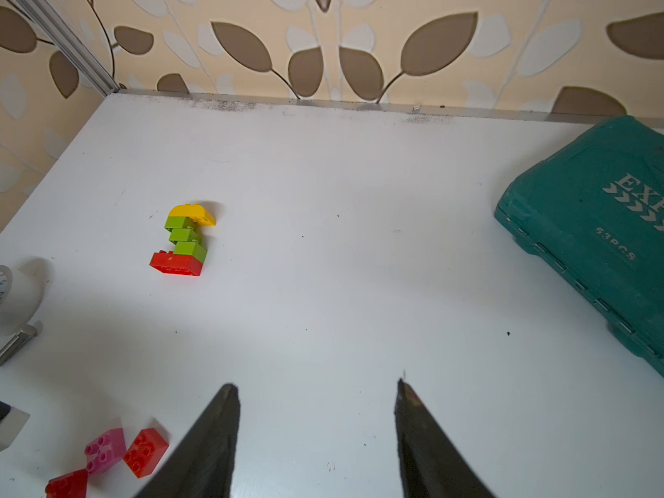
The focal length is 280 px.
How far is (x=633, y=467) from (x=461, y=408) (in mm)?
141

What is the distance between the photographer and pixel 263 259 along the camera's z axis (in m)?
0.402

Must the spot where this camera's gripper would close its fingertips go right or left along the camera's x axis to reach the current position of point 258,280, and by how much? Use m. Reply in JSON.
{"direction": "left", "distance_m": 0.099}

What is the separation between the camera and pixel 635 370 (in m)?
0.301

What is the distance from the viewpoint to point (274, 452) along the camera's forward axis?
0.997 feet

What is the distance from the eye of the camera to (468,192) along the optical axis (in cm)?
40.4

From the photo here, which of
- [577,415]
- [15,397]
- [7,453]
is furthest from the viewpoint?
[15,397]

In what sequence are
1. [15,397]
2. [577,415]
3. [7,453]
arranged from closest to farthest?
[577,415] < [7,453] < [15,397]

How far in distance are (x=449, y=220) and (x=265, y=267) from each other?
0.261 meters

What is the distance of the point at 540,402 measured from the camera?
29.8cm

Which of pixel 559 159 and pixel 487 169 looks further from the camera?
pixel 487 169

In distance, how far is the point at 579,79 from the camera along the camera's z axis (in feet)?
1.418

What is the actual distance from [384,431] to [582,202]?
31.3cm

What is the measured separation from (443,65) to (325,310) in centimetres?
40.3

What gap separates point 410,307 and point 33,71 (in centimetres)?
84.6

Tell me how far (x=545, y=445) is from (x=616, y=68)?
1.559ft

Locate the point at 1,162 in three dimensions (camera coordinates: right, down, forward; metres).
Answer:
(-0.664, -0.161, 0.510)

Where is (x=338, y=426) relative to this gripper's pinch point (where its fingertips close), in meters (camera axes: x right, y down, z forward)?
(0.013, 0.131, 0.212)

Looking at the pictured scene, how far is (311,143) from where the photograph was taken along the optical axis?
0.484 meters

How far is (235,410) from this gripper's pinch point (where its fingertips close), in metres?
0.027

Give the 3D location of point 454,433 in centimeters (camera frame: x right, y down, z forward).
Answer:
(12.3, 17.5, 29.5)

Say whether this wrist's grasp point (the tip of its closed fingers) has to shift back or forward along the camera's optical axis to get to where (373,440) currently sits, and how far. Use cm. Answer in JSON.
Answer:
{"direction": "forward", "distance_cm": 20.4}

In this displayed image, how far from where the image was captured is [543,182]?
33.5cm

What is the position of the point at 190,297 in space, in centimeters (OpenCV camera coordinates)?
(-20.6, 6.5, 39.1)

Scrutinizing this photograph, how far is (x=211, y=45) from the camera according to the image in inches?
19.78

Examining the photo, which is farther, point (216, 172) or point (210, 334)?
point (216, 172)
